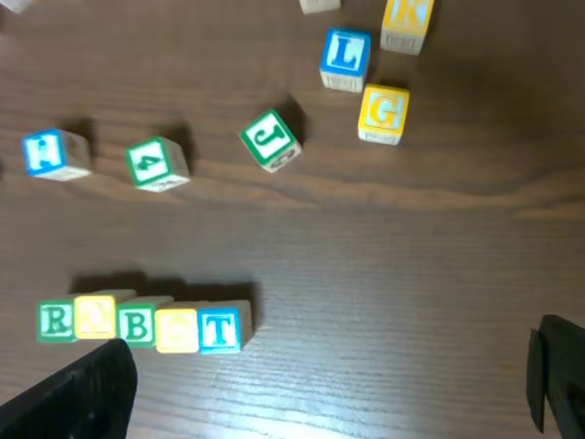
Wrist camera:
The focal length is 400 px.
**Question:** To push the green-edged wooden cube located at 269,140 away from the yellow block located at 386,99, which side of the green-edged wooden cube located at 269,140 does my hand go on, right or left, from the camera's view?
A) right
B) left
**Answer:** A)

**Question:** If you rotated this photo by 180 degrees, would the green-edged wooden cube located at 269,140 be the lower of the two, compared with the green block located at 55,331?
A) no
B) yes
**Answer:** B)

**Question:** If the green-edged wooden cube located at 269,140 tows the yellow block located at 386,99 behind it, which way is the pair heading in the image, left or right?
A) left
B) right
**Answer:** A)

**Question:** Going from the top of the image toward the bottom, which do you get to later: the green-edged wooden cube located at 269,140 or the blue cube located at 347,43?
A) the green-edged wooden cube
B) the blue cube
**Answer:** A)

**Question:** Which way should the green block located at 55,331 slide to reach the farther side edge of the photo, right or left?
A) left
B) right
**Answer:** B)

